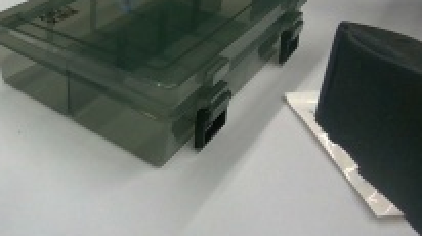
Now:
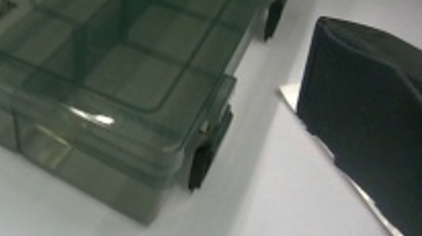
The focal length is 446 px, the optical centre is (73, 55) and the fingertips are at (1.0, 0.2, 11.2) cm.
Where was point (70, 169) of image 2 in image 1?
[107, 127]
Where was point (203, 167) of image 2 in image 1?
[205, 129]
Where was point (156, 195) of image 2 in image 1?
[163, 135]
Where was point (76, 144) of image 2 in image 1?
[107, 92]
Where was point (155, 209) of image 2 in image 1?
[164, 152]
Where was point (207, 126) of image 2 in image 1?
[203, 89]
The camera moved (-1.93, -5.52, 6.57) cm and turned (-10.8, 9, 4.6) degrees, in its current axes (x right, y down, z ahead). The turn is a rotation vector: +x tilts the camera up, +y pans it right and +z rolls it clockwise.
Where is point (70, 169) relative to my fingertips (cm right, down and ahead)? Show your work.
Same point in image 1: (107, 127)
Lens distortion: small
Without the rotation = (107, 127) rotated by (10.8, -9, -4.6) degrees = (39, 42)
Shift in y = 42 - 169 = -127 px
Pixels from centre = 42 - 55 = -13 px
Depth = (focal length * move down - pixels from centre * move ahead) / shift = (446 * (-5.52) - (-13) * 6.57) / (-127) = (-2461.92 - (-85.41)) / (-127) = -2376.51 / (-127) = 18.7 cm
Right of the camera = (x - centre x) * depth / focal length = (70 - 73) * 18.7 / 446 = -0.1 cm
Down from the camera = (y - centre y) * depth / focal length = (169 - 55) * 18.7 / 446 = 4.8 cm
From the fingertips = (right, down, depth) - fingertips = (-0.1, 4.8, 18.7) - (1.0, 0.2, 11.2) = (-1.1, 4.6, 7.5) cm
Would closing now pinch that exact spot? no
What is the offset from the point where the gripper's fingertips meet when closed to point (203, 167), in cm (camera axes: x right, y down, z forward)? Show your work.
Same point in image 1: (205, 129)
Lens distortion: small
Without the rotation = (205, 129) rotated by (10.8, -9, -4.6) degrees = (132, 36)
Shift in y = 36 - 167 = -131 px
Pixels from centre = 36 - 55 = -19 px
Depth = (focal length * move down - pixels from centre * move ahead) / shift = (446 * (-5.52) - (-19) * 6.57) / (-131) = (-2461.92 - (-124.83)) / (-131) = -2337.09 / (-131) = 17.8 cm
Right of the camera = (x - centre x) * depth / focal length = (203 - 73) * 17.8 / 446 = 5.2 cm
Down from the camera = (y - centre y) * depth / focal length = (167 - 55) * 17.8 / 446 = 4.5 cm
From the fingertips = (right, down, depth) - fingertips = (5.2, 4.5, 17.8) - (1.0, 0.2, 11.2) = (4.2, 4.3, 6.6) cm
Would closing now pinch that exact spot? no
